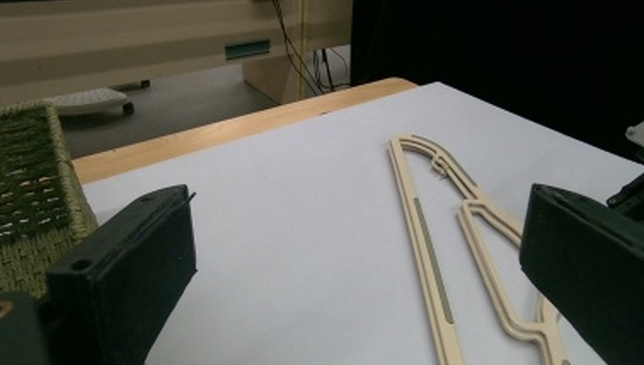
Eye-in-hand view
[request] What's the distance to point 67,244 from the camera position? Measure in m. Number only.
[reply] 0.326
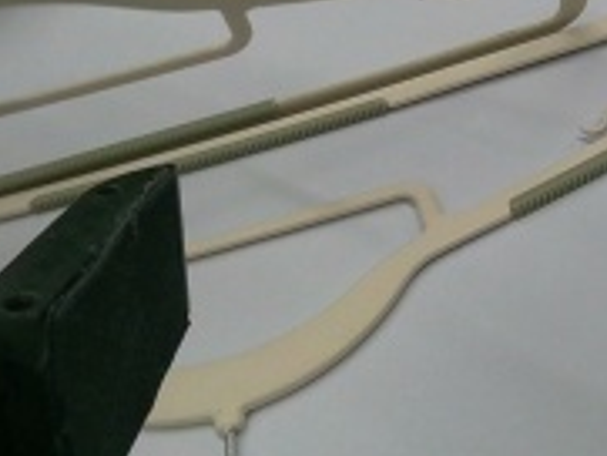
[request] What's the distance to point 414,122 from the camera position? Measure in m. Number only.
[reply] 0.280
